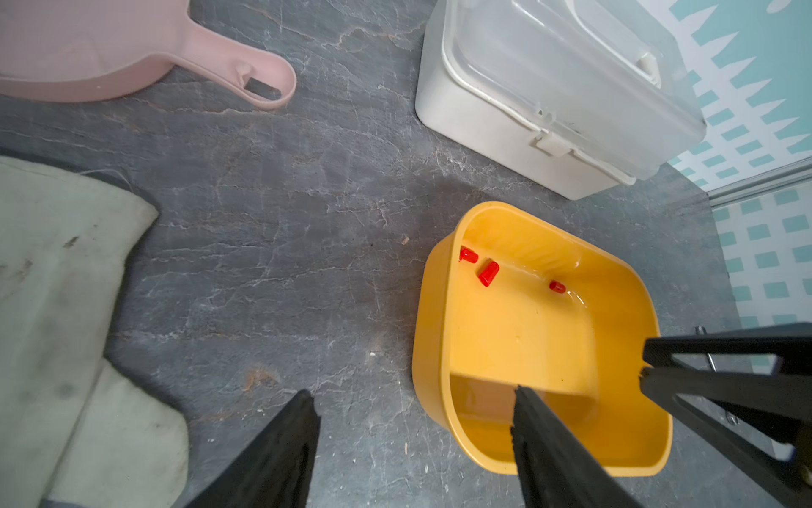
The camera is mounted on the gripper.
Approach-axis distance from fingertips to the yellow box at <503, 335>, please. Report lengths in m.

0.138 metres.

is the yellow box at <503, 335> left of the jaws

No.

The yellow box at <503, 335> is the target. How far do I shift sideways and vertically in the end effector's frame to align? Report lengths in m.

Right 0.087 metres; down 0.100 metres.

